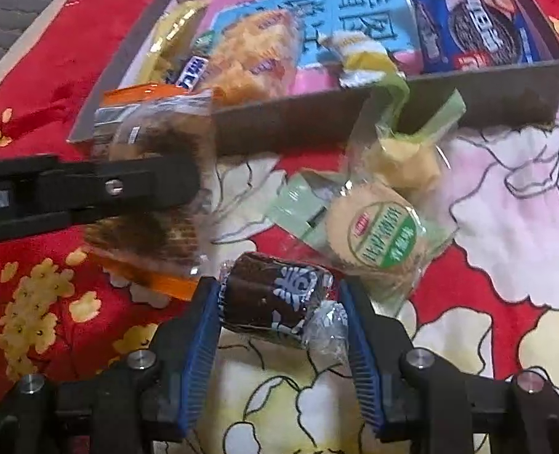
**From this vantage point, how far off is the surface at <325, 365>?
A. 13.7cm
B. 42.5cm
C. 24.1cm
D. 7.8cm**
A. 13.7cm

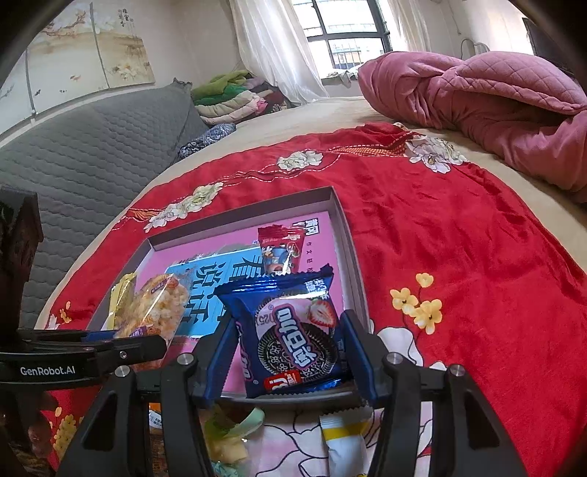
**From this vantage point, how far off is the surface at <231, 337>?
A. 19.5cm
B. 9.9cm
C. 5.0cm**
B. 9.9cm

